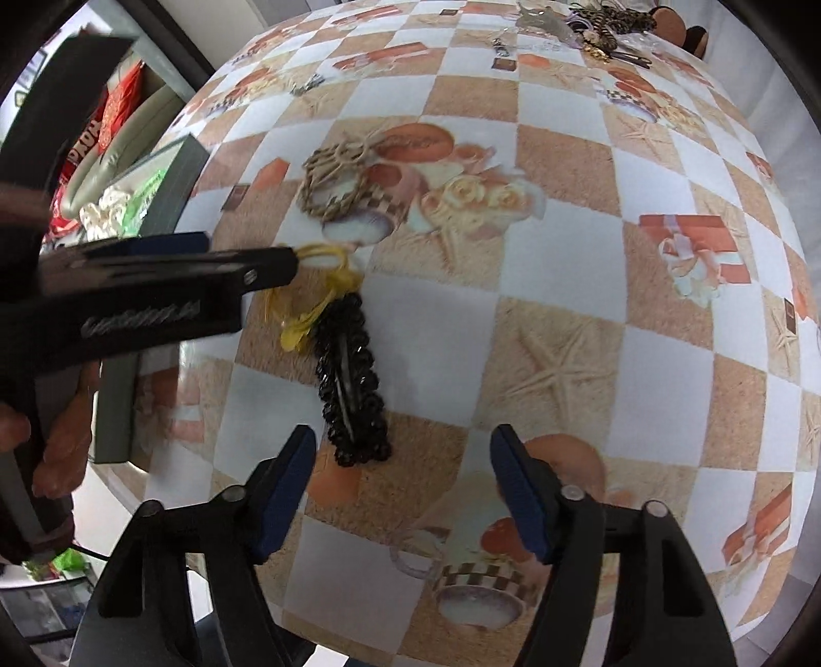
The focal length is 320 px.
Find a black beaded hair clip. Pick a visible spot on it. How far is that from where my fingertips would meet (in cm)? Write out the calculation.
Where the fingertips would meet: pixel (404, 437), depth ≈ 12.9 cm
Black beaded hair clip: pixel (349, 383), depth ≈ 13.8 cm
Forward = object depth − fingertip depth = 13.8 − 12.9 = 0.9 cm
Right of the fingertips ≈ -2.5 cm
Down from the fingertips ≈ -2.2 cm
Total distance = √(forward² + right² + down²) = √(0.9² + (-2.5)² + (-2.2)²) = 3.4 cm
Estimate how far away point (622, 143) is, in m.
0.142
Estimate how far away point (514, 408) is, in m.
0.130
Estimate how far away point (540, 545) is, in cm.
6.4
